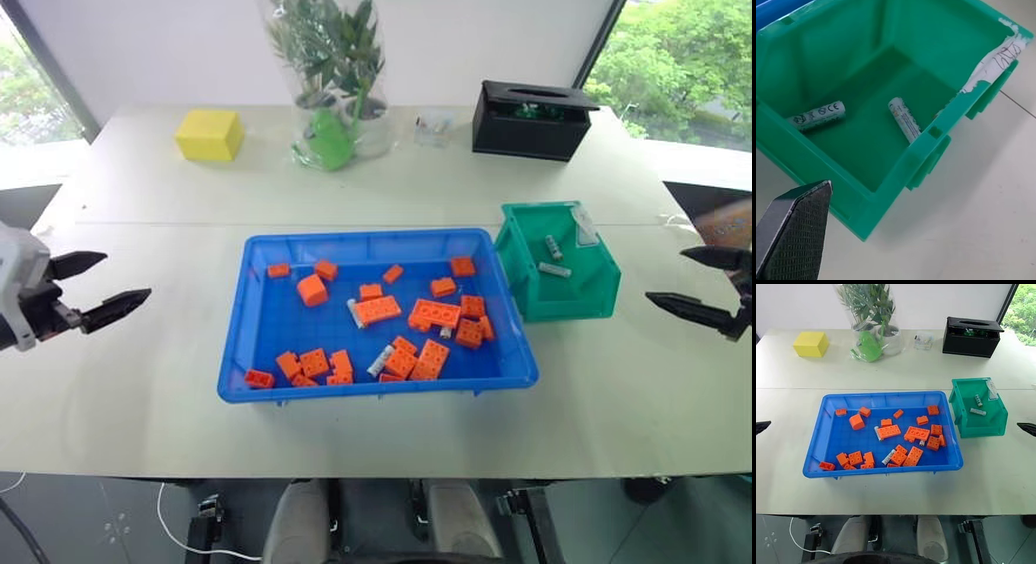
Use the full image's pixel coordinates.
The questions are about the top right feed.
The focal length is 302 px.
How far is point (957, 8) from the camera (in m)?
0.249
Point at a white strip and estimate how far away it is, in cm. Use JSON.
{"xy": [997, 61], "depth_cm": 22.5}
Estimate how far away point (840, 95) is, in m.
0.268
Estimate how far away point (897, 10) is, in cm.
27.7
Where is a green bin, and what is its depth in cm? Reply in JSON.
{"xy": [781, 141], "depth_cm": 19.3}
